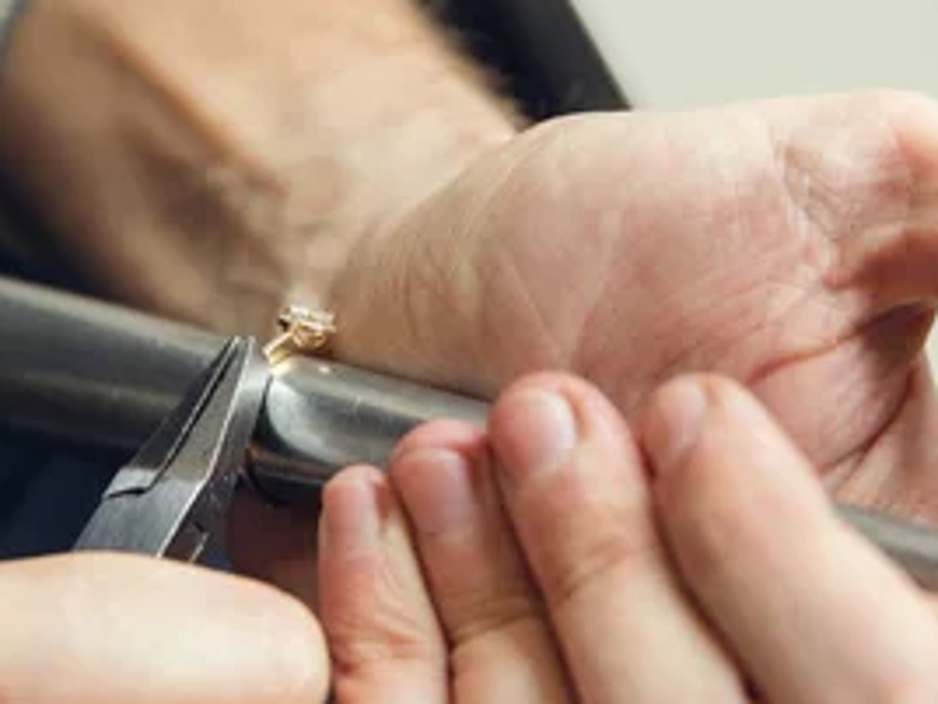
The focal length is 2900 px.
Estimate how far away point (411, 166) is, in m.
0.437
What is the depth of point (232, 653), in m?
0.307
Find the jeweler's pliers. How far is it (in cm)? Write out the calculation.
Location: (187, 464)
Opposite edges: (124, 551), (264, 355)
Size in pixels = sqrt((264 - 124)**2 + (551 - 355)**2) = 241 px
Actual size ~ 2.9 cm
Distance from the camera = focal length * actual size / size in pixels = 2900 * 2.9 / 241 = 34.9 cm
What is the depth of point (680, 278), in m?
0.364
